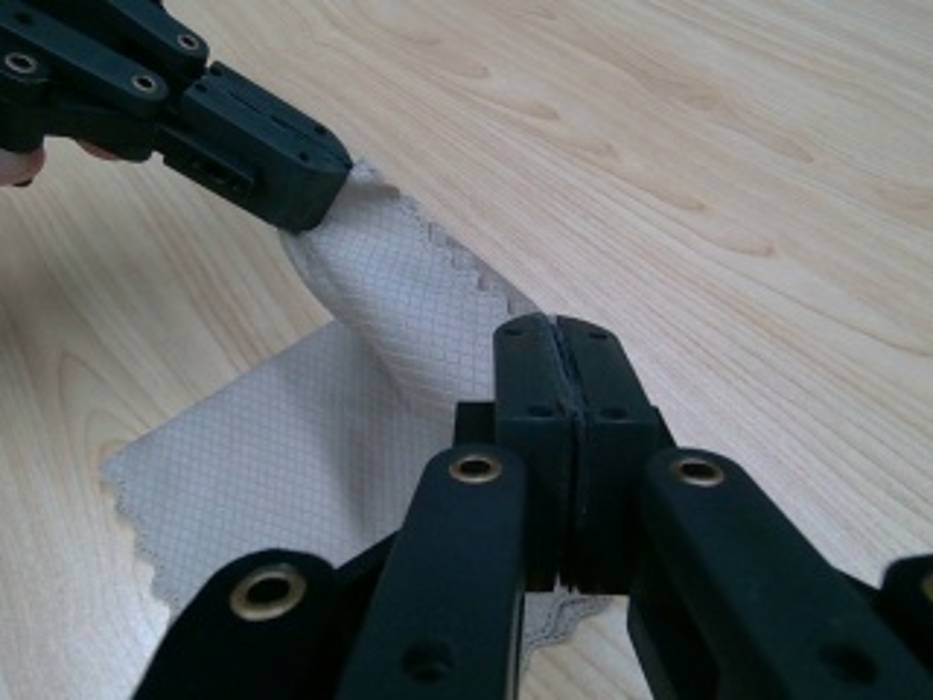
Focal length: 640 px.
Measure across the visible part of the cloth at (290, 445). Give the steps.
Real size ≈ 12.6 cm
Edge pixels: (170, 604), (448, 237)
Apparent size = √((448 − 170)² + (604 − 237)²) = 460 px
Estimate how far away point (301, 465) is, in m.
0.195
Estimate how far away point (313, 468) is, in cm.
19.4
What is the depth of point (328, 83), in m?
0.319
